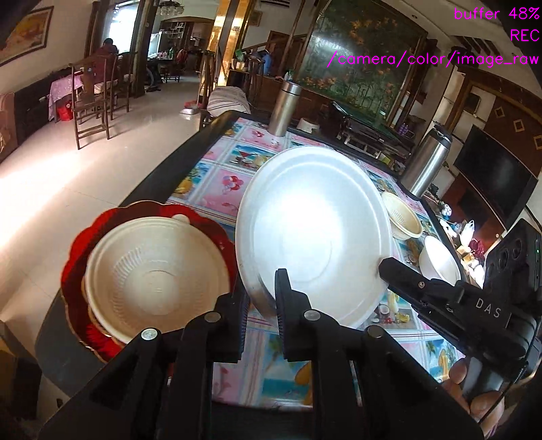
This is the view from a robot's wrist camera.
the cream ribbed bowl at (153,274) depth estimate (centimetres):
18.9
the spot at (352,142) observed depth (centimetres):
209.2
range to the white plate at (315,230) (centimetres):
17.7
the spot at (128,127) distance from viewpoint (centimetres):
199.4
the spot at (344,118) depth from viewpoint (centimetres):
175.0
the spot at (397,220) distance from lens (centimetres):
47.3
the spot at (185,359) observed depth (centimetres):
5.3
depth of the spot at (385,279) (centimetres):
15.0
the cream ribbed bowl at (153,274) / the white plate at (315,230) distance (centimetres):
16.5
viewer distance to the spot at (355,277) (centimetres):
16.8
